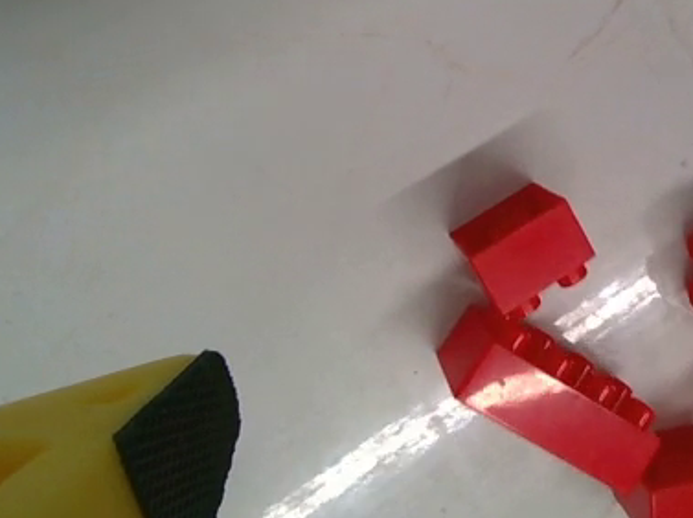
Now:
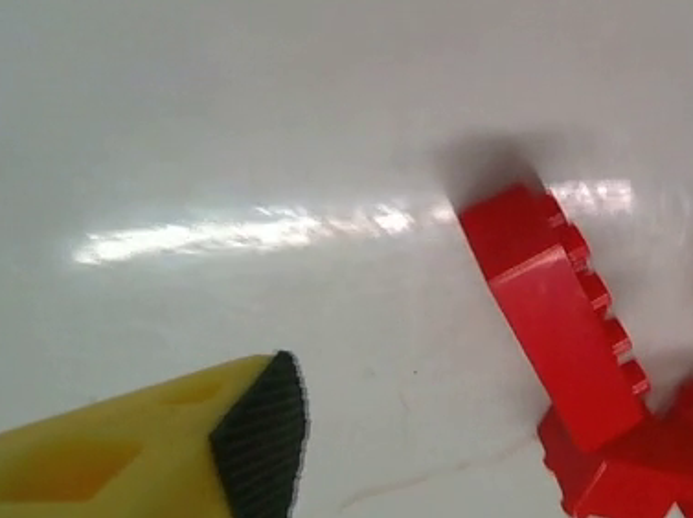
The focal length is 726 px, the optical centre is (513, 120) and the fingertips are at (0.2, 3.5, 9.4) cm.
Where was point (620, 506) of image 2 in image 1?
out of view
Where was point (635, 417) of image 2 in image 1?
[654, 445]
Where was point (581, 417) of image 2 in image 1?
[610, 468]
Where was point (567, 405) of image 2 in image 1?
[592, 464]
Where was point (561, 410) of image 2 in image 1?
[591, 470]
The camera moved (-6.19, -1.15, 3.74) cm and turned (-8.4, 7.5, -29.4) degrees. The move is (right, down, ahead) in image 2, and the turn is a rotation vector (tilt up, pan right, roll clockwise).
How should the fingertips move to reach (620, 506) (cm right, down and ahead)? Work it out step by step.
Same point in image 1: out of view, so can't triangulate
Depth ≈ 19.8 cm
Right of the camera ≈ 2.9 cm
Down from the camera ≈ 10.7 cm
From the fingertips = (right, down, depth) − fingertips = (2.9, 10.7, 19.8) − (0.2, 3.5, 9.4) = (2.7, 7.2, 10.4) cm
Is that point where the fingertips would close? no
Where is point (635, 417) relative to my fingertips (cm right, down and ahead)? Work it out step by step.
Same point in image 1: (654, 445)
Lens distortion: small
Corrected for the turn = (654, 445) rotated by (8.4, -7.5, 29.4) degrees = (415, 330)
Disparity in x = 415 − 635 = -220 px
Pixels from centre = 415 − 513 = -98 px
Depth = (focal length × move right − pixels from centre × move ahead) / disparity = (726 × (-6.19) − (-98) × 3.74) / (-220) = (-4493.94 − (-366.52)) / (-220) = -4127.42 / (-220) = 18.8 cm
Right of the camera = (x − centre x) × depth / focal length = (635 − 513) × 18.8 / 726 = 3.2 cm
Down from the camera = (y − centre y) × depth / focal length = (417 − 120) × 18.8 / 726 = 7.7 cm
From the fingertips = (right, down, depth) − fingertips = (3.2, 7.7, 18.8) − (0.2, 3.5, 9.4) = (3.0, 4.2, 9.4) cm
Is that point where the fingertips would close? no
